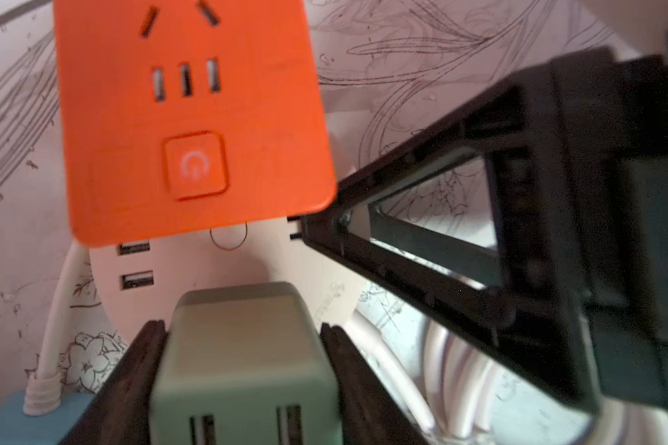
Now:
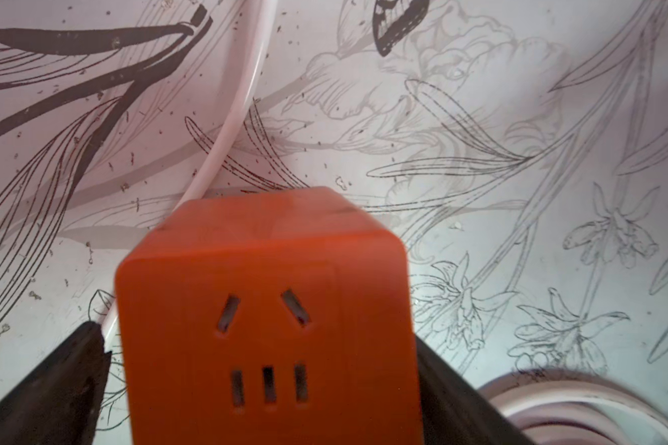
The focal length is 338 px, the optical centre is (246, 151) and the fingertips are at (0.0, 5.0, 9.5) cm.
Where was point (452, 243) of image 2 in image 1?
[428, 112]
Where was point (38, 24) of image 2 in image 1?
out of view
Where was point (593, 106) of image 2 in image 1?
out of view
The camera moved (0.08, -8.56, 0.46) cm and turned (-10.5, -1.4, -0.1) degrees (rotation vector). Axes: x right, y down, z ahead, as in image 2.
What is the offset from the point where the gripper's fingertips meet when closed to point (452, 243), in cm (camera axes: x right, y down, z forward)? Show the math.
In image 1: (428, 112)
Lens distortion: small
Without the rotation = (428, 112) rotated by (10.5, 1.4, 0.1) degrees = (446, 46)
Shift in y = 46 - 243 = -197 px
Pixels from centre = 46 - 151 = -105 px
Depth = (focal length * move down - pixels from centre * move ahead) / shift = (338 * (-8.56) - (-105) * 0.46) / (-197) = (-2893.28 - (-48.3)) / (-197) = -2844.98 / (-197) = 14.4 cm
Right of the camera: about 8.8 cm
Down from the camera: about 3.7 cm
Offset = (right, down, depth) - fingertips = (8.8, 3.7, 14.4) - (0.0, 5.0, 9.5) = (8.8, -1.3, 4.9) cm
Would the fingertips close on that exact spot? no
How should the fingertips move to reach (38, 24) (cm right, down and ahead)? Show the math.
In image 1: out of view, so can't triangulate
Depth: about 14.9 cm
Right of the camera: about -9.1 cm
Down from the camera: about -5.3 cm
Offset = (right, down, depth) - fingertips = (-9.1, -5.3, 14.9) - (0.0, 5.0, 9.5) = (-9.1, -10.3, 5.4) cm
Would the fingertips close on that exact spot? no
